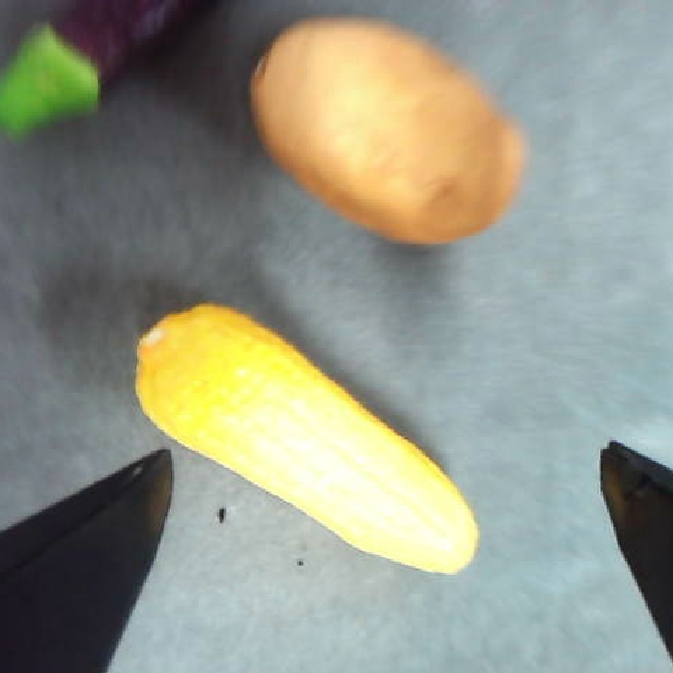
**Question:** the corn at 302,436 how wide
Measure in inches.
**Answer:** 1.5

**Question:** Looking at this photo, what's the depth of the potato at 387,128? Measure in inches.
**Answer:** 7.3

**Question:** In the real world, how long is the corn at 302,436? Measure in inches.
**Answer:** 5.2

